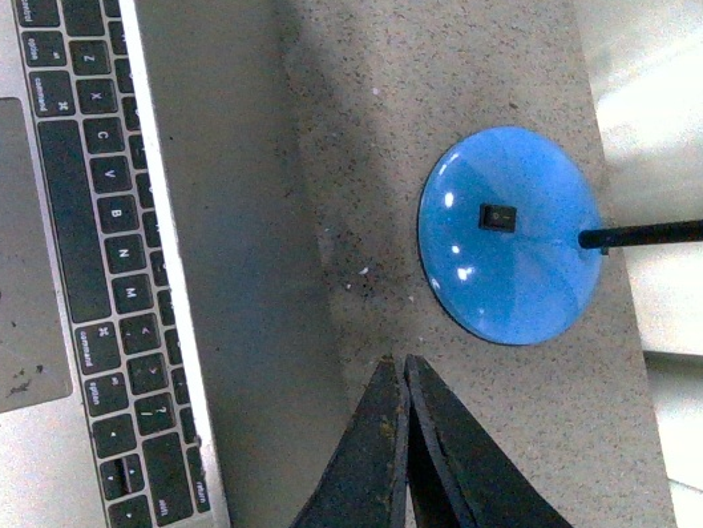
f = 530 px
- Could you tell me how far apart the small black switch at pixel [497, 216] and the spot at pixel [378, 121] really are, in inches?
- 3.5 in
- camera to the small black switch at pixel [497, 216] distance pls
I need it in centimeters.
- 29.9 cm
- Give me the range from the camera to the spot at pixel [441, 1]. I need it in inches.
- 13.4 in
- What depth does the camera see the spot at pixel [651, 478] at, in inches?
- 14.9 in
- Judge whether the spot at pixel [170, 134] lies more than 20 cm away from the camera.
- no
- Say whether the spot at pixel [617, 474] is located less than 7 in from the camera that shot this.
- no
